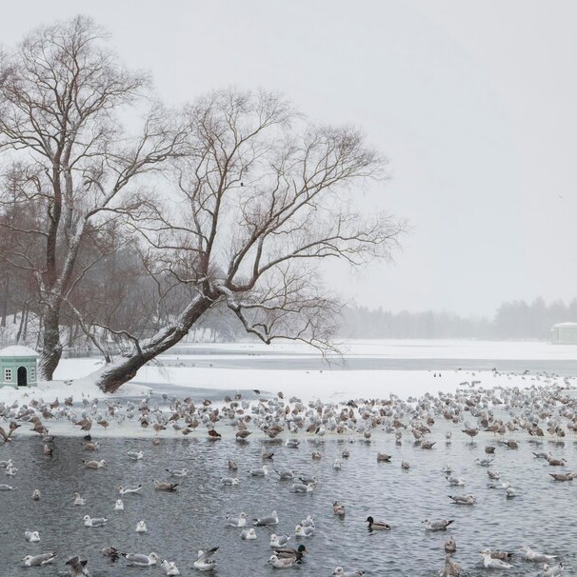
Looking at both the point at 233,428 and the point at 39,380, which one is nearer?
the point at 233,428

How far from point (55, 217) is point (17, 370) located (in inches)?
330

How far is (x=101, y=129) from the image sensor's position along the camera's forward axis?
123ft

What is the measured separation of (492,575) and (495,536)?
2084 mm

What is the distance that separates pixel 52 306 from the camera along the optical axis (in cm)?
3735

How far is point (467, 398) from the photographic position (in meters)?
36.9

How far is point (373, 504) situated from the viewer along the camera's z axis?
16.0 meters

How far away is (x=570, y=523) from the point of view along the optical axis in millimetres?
14432

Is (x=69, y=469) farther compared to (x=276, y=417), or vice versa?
(x=276, y=417)

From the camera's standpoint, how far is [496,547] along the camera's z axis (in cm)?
1276

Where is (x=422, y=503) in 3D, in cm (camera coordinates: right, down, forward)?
(293, 471, 1610)

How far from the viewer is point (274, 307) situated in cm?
3563

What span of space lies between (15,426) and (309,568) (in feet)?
53.4

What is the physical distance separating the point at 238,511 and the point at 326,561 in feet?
11.5

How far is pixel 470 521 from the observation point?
14596 millimetres

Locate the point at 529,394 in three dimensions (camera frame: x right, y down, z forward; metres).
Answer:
(12.79, 5.63, 38.90)

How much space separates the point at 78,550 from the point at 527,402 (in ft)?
87.7

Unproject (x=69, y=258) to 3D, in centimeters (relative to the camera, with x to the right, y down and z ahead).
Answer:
(-1147, -157, 3834)

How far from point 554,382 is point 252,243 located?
939 inches

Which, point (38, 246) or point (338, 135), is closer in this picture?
point (338, 135)

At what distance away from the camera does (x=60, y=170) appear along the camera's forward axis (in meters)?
37.1

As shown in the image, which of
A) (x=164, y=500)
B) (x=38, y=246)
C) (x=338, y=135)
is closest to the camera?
(x=164, y=500)

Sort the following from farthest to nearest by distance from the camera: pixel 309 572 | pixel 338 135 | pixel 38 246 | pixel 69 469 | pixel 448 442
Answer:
pixel 38 246
pixel 338 135
pixel 448 442
pixel 69 469
pixel 309 572
